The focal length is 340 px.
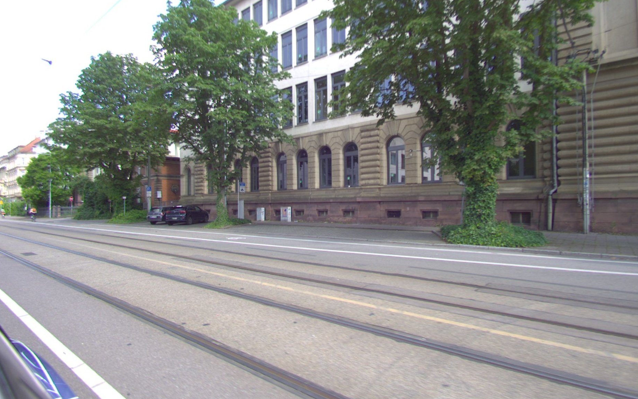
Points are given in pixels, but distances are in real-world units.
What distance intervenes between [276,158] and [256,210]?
4.55 m

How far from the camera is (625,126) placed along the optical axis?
13982 millimetres

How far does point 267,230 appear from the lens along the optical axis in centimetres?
1995

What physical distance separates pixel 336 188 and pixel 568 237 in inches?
533

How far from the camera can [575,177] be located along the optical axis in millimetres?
15005

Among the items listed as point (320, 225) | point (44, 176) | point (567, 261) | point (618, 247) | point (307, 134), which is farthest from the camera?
point (44, 176)

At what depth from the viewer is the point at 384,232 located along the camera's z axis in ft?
56.5

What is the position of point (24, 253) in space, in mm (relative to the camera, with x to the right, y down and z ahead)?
(-9567, 1691, 11114)

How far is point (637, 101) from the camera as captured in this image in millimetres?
13784

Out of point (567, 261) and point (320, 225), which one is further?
point (320, 225)

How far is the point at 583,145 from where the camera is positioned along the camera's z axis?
14.4 metres

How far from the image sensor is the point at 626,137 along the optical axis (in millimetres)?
13937

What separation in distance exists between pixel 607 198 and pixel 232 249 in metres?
15.2

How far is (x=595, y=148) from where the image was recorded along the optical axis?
14.4 meters

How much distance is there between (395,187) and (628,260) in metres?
12.5

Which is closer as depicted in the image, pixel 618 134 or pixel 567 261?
pixel 567 261

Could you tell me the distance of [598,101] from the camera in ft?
47.4

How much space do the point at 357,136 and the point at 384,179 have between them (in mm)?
3443

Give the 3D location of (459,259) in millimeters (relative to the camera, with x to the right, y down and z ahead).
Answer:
(3715, 1540, 9138)

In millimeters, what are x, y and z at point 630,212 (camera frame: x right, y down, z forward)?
(12405, 502, 13805)

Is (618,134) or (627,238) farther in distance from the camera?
(618,134)

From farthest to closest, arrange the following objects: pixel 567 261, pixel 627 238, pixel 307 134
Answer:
pixel 307 134 > pixel 627 238 > pixel 567 261

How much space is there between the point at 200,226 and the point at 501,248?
19.7 metres
